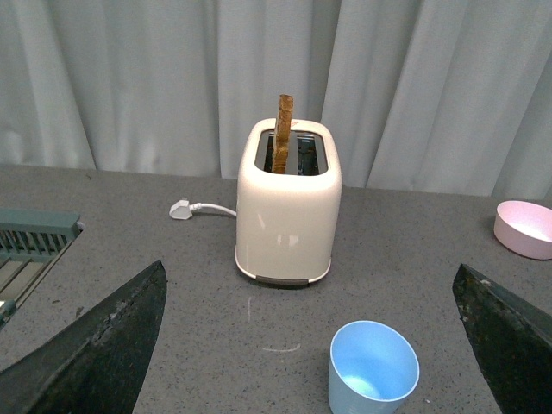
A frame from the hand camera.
### closer to camera: point (380, 395) or the grey rack at (29, 247)? Reply in plain English.
Point (380, 395), it seems.

### Depth-wise, how much farther is point (153, 146) than point (310, 255)? Round it. Reply in plain English.
Depth difference is 26 centimeters.

### Give an estimate of the distance between the grey rack at (29, 247) and point (233, 358). Round it. Reply in plain English.
Roughly 43 centimeters.

